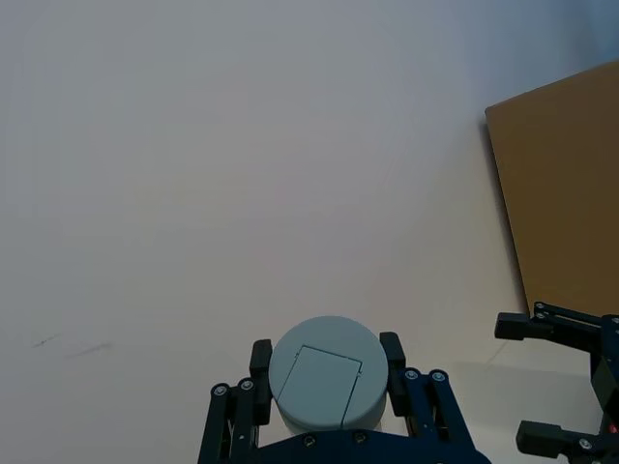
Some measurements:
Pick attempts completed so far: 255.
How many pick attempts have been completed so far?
A total of 255 pick attempts have been completed so far.
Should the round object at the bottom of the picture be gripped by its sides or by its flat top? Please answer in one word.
Sides
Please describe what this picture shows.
A dark gripper holds a round, pale grey-blue object above a pale surface, with a brown panel-like object and part of another dark gripper on the right.
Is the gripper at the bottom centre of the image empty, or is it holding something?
The gripper is holding something between its fingers.
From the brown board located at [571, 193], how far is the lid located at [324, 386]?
about 81.0 centimeters
